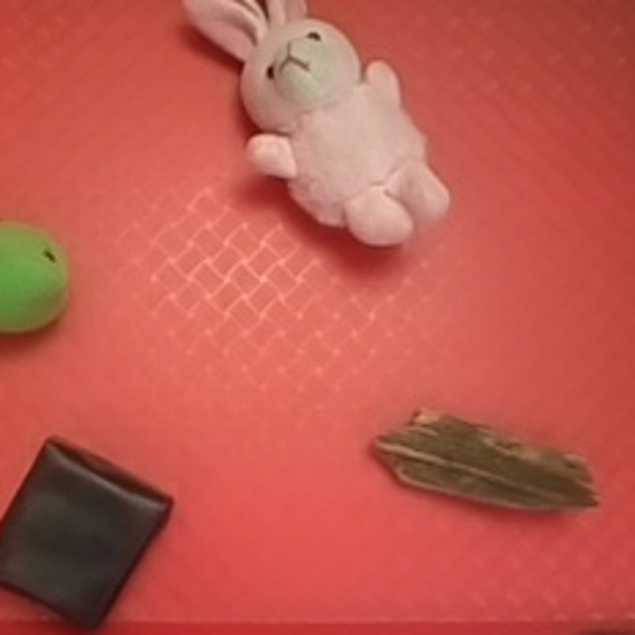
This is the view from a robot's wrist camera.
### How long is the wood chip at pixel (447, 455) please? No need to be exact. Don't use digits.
Seven centimetres.

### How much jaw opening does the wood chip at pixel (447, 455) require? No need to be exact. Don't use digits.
Two centimetres.

